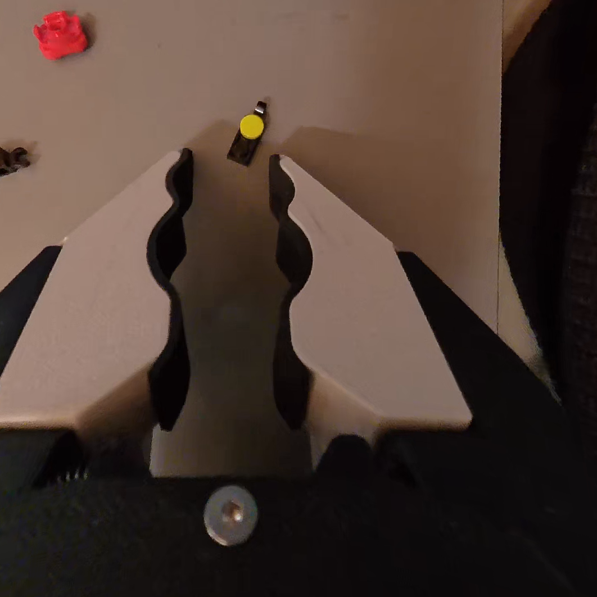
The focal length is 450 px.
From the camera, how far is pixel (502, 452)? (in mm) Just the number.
70
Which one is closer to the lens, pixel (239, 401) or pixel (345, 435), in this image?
pixel (345, 435)
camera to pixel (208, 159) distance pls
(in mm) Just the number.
146
